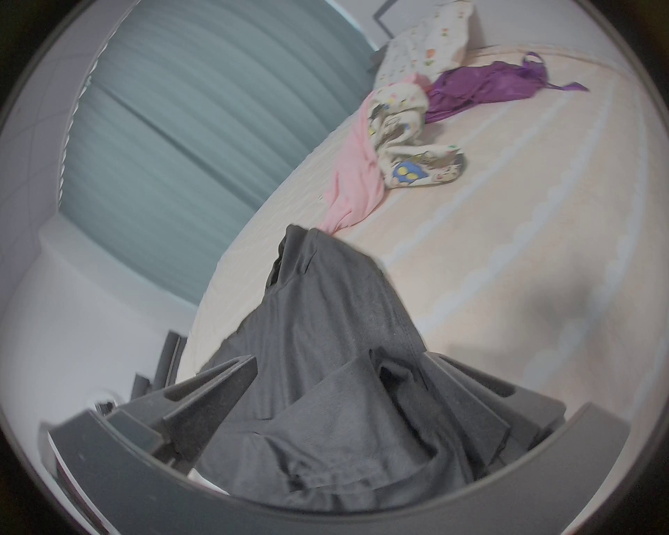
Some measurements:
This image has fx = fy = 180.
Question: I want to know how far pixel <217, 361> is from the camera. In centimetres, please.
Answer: about 36.1 centimetres

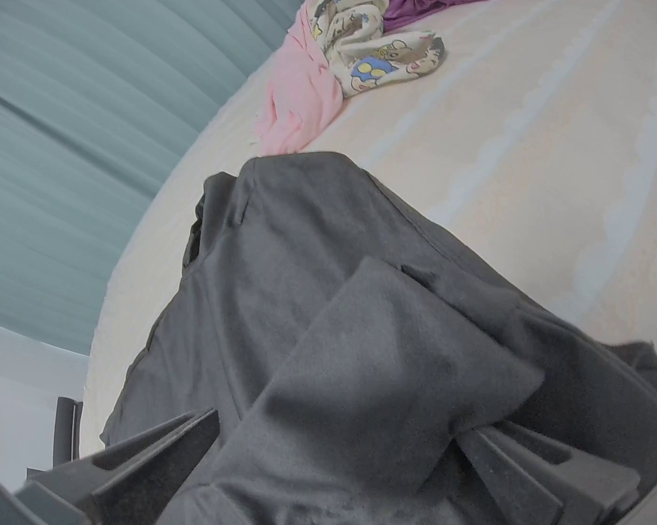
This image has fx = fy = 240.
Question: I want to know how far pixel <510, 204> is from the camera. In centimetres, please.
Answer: about 10.3 centimetres

